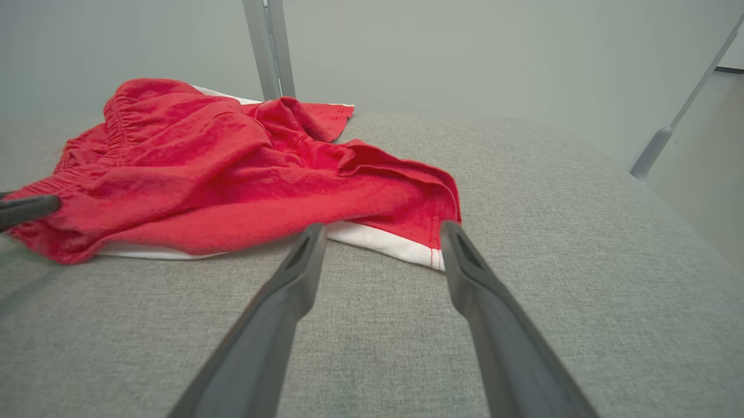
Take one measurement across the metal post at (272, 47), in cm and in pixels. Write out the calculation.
Actual size ≈ 7.5 cm
Endpoints: (252, 50), (287, 46)
Size in the image = √((287 - 252)² + (50 - 46)²) = 35 px
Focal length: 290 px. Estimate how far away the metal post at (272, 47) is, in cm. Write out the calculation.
Distance from the camera = focal length × actual size / size in the image = 290 × 7.5 / 35 = 62.1 cm
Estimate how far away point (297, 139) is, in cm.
26.0
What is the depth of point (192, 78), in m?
0.631
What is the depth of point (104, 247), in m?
0.181
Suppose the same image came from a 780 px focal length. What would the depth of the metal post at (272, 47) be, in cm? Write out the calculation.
Distance from the camera = focal length × actual size / size in the image = 780 × 7.5 / 35 = 167.1 cm
